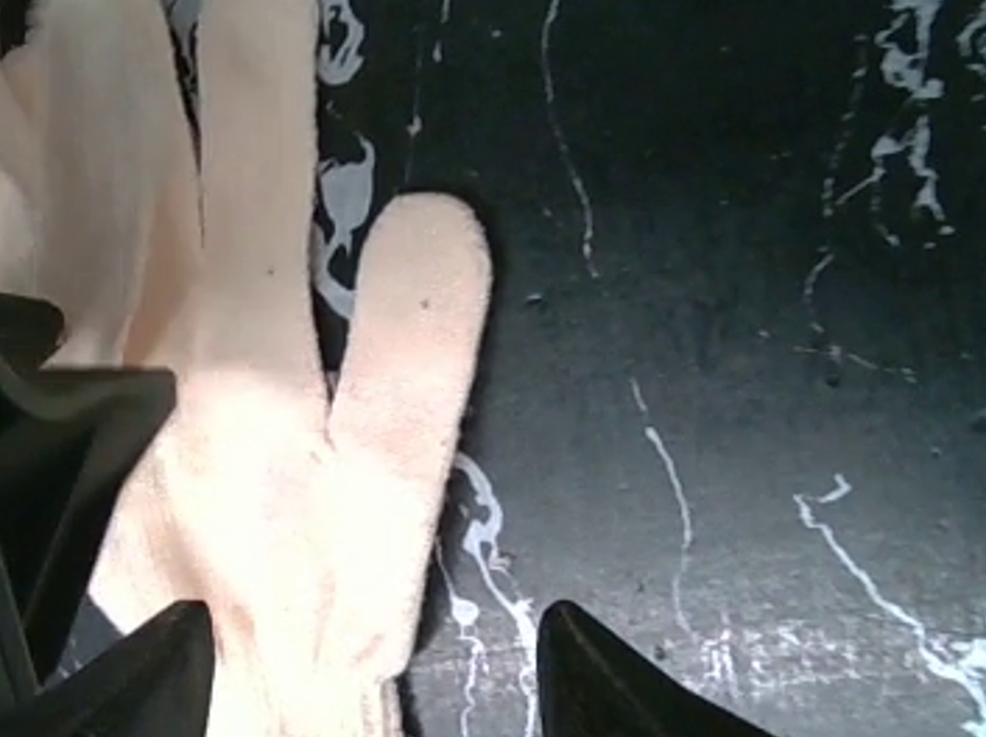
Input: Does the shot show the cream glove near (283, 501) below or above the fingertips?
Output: above
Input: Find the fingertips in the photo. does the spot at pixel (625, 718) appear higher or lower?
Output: lower
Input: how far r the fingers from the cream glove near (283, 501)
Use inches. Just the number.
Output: 4.5
